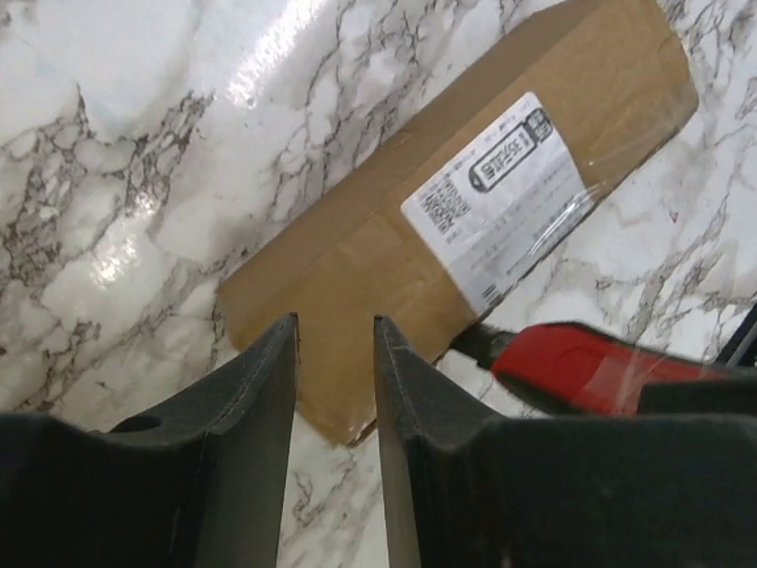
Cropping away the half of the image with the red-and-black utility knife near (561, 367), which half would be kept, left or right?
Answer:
Left
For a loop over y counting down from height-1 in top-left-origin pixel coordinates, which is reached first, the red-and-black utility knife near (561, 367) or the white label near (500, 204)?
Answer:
The red-and-black utility knife
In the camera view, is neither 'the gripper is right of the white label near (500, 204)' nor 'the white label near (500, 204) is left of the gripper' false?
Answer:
No
